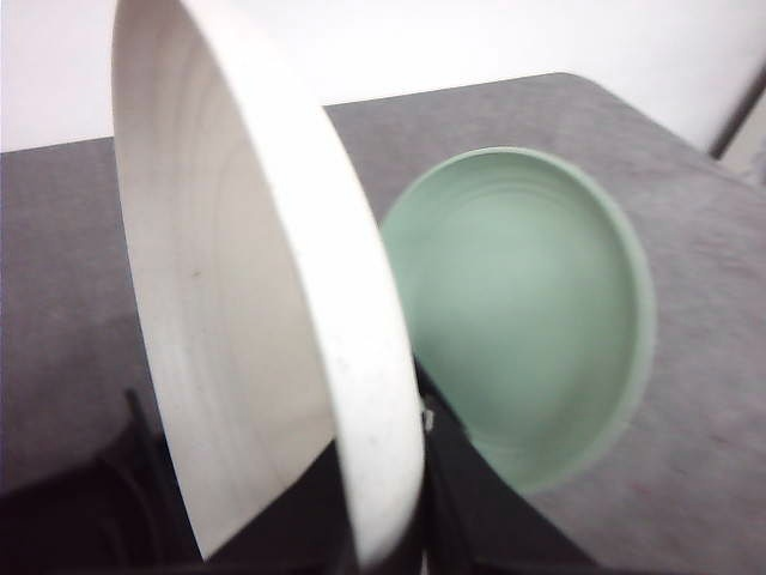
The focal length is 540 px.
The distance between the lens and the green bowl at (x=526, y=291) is 0.33 metres.
